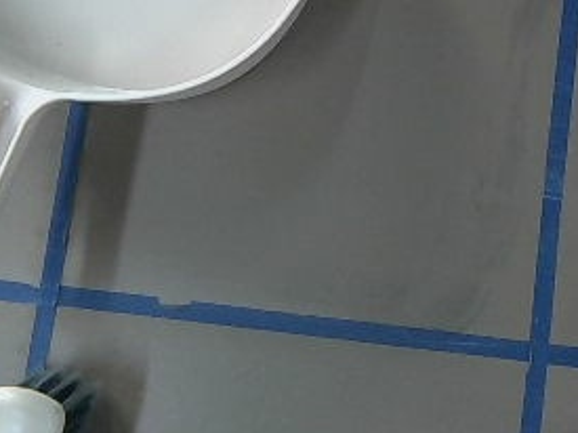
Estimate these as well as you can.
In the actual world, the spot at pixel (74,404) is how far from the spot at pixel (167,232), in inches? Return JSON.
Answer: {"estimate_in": 3.6}
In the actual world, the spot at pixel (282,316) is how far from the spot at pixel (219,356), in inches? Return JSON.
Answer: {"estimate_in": 1.4}
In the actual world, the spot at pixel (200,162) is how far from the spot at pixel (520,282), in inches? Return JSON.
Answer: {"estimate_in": 6.7}
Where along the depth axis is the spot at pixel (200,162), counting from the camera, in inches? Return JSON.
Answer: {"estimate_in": 19.6}
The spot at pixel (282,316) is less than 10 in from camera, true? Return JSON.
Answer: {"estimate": false}
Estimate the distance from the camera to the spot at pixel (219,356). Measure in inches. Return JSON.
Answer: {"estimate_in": 19.5}
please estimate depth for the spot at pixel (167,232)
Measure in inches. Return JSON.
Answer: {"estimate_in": 19.7}
